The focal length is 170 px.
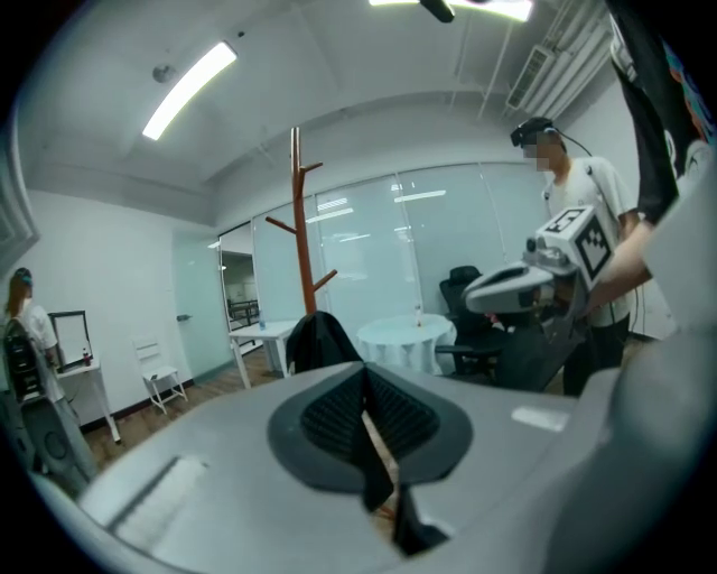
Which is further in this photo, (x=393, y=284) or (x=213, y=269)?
(x=213, y=269)

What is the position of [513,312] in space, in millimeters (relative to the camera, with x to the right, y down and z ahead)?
(168, 30, 146)

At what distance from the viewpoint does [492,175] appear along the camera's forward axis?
1.632 metres

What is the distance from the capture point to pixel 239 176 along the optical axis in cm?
229.1

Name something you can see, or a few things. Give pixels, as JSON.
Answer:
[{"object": "garment", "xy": [318, 341]}]

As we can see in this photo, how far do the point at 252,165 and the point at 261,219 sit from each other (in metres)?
1.059

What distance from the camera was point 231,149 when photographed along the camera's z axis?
174.6 cm

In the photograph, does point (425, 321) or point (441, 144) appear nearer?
point (425, 321)

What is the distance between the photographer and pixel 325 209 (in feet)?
6.889

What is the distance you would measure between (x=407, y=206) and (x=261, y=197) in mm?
2168

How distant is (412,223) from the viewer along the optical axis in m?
1.893

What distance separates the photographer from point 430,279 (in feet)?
6.146

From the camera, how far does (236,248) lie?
2.780m

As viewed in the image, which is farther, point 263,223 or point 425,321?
point 263,223

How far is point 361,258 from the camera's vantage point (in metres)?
2.021

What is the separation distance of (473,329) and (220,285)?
12.485ft

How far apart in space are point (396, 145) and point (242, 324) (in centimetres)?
414.6

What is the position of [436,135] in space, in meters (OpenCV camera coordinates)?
(1.018, -2.011, 1.710)
